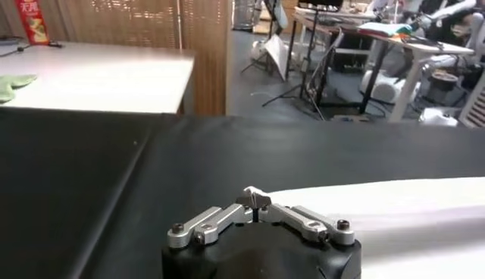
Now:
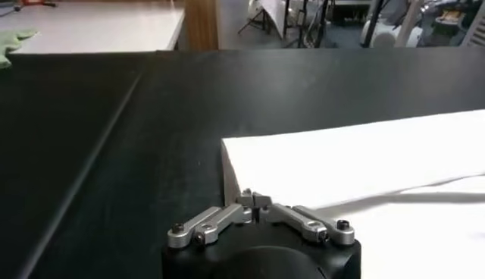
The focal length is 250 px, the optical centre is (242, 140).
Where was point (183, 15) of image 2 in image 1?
[192, 67]
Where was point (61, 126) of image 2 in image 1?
[37, 226]
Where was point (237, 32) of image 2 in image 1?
[241, 71]
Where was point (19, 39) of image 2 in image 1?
[13, 87]
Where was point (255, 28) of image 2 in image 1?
[258, 69]
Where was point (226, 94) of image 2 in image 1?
[242, 185]
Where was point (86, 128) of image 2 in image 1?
[70, 231]
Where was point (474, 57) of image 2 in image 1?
out of view
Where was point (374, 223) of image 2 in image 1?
out of view
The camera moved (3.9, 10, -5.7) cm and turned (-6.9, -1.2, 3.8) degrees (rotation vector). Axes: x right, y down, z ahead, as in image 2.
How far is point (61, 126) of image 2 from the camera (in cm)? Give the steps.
In image 1: (37, 226)
Lens distortion: small
Without the rotation = (37, 226) rotated by (6.9, 1.2, -3.8) degrees = (57, 205)
Disparity in y = 205 - 126 = 79 px
Pixels from centre = 205 - 140 = 65 px
Depth = (focal length * move down - pixels from centre * move ahead) / disparity = (250 * 10 - 65 * (-5.7)) / 79 = (2500 - (-370.5)) / 79 = 2870.5 / 79 = 36.3 cm
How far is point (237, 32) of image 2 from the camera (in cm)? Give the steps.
In image 1: (241, 71)
Lens distortion: small
Without the rotation = (241, 71) rotated by (6.9, 1.2, -3.8) degrees = (241, 37)
Disparity in y = 37 - 32 = 5 px, too small to triangulate
Estimated depth: about 328.9 cm
